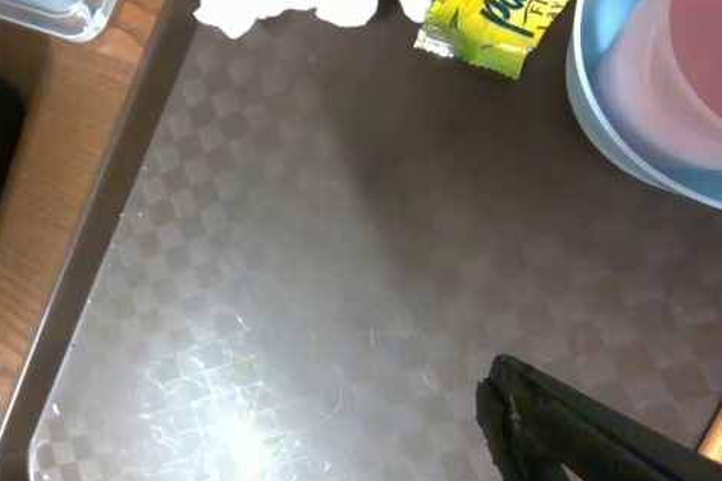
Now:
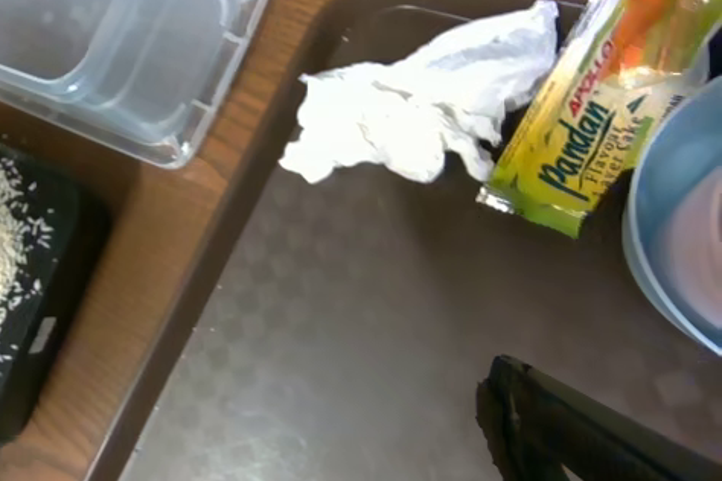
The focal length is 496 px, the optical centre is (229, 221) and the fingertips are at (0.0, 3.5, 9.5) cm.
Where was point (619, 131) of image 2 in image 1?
out of view
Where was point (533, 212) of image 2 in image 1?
[474, 54]
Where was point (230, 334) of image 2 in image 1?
[159, 219]
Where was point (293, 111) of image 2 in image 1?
out of view
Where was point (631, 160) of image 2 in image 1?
out of view
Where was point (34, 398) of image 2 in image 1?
out of view
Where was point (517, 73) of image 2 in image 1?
out of view
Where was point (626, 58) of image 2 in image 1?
out of view
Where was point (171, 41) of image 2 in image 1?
out of view
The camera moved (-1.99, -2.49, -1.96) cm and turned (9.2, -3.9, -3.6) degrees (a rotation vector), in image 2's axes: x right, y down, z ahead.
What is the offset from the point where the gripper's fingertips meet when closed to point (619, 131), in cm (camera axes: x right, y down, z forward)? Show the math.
In image 1: out of view, so can't triangulate
Depth ≈ 21.4 cm
Right of the camera ≈ 17.0 cm
Down from the camera ≈ -3.9 cm
Offset = (right, down, depth) - fingertips = (17.0, -3.9, 21.4) - (0.0, 3.5, 9.5) = (17.0, -7.4, 11.9) cm
If I closed now, would that point be between the fingertips? no
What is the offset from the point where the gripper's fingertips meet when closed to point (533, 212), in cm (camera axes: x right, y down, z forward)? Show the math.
In image 1: (474, 54)
Lens distortion: small
With the camera's turn undone = (474, 54) rotated by (-9.2, 3.9, 3.6) degrees = (515, 151)
Shift in y = 151 - 212 = -61 px
Pixels from centre = 151 - 221 = -70 px
Depth = (focal length * move down - pixels from centre * move ahead) / shift = (496 * (-2.49) - (-70) * (-1.96)) / (-61) = (-1235.04 - 137.2) / (-61) = -1372.24 / (-61) = 22.5 cm
Right of the camera = (x - centre x) * depth / focal length = (533 - 229) * 22.5 / 496 = 13.8 cm
Down from the camera = (y - centre y) * depth / focal length = (212 - 221) * 22.5 / 496 = -0.4 cm
Offset = (right, down, depth) - fingertips = (13.8, -0.4, 22.5) - (0.0, 3.5, 9.5) = (13.8, -3.9, 13.0) cm
If I closed now, would that point be between the fingertips? no
